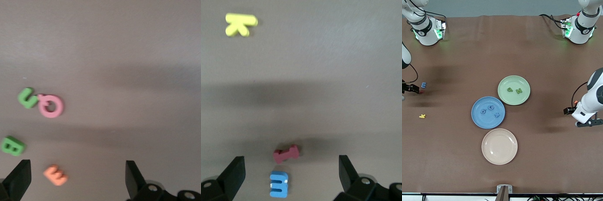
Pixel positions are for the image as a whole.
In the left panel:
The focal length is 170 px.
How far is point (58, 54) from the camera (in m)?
0.224
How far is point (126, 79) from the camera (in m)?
0.226
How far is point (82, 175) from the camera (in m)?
0.267
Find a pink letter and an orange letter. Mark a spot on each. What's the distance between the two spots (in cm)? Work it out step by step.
Pink letter: pixel (51, 106), depth ~ 24.3 cm
Orange letter: pixel (55, 175), depth ~ 26.2 cm
Gap in the image plane ~ 10.7 cm
Depth gap = 26.2 - 24.3 = 1.9 cm
Total distance = sqrt(gap in the image plane**2 + depth gap**2) = sqrt(10.7**2 + 1.9**2) = 10.9 cm
